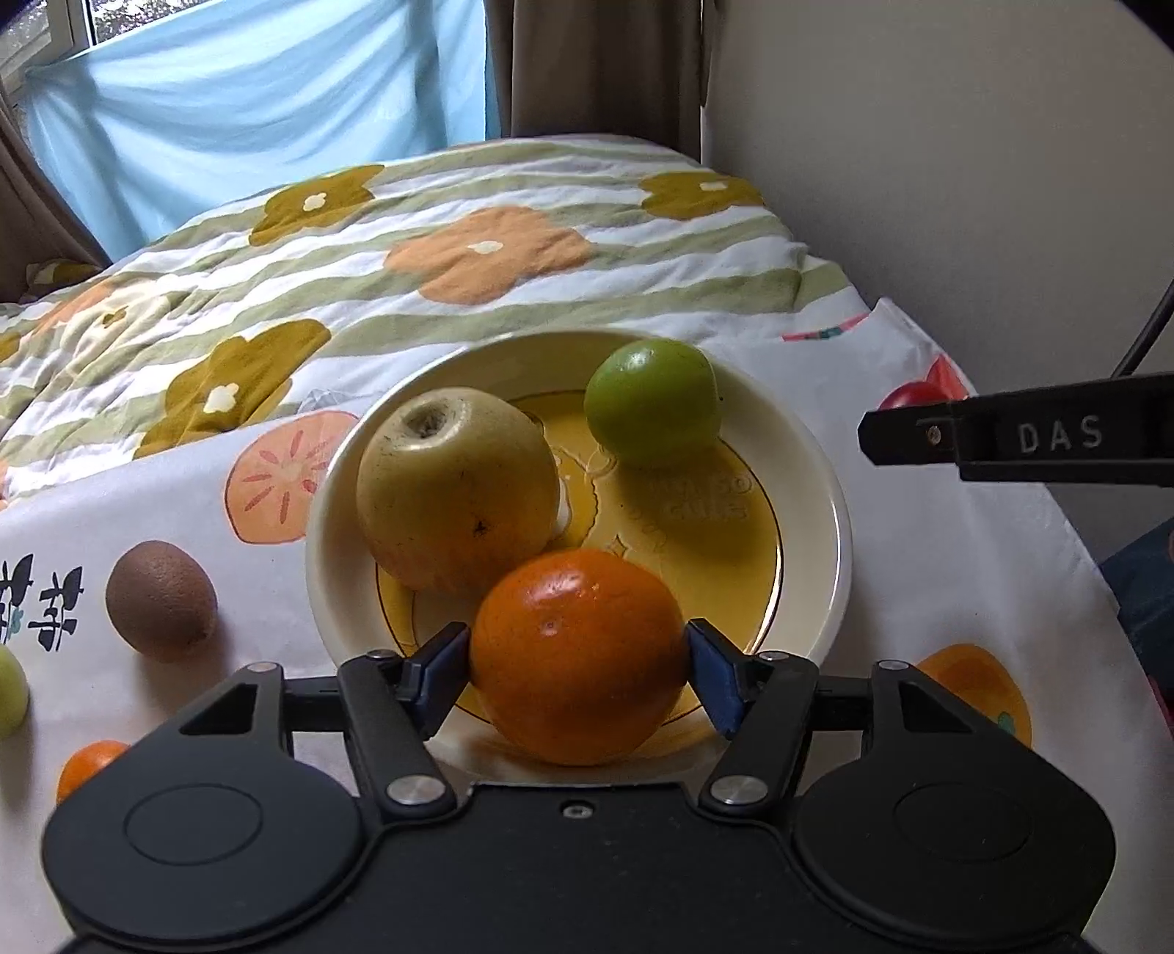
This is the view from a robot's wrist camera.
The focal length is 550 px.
1. What distance separates the flowered quilt near column 275, row 306 from the kiwi near column 161, row 597?
Roughly 24.3in.
2. Which sits closer to the camera, the flowered quilt or the kiwi, in this frame?
The nearer one is the kiwi.
3. What's the grasp width for the green apple near column 650, row 402?
I'd estimate 2.1in.
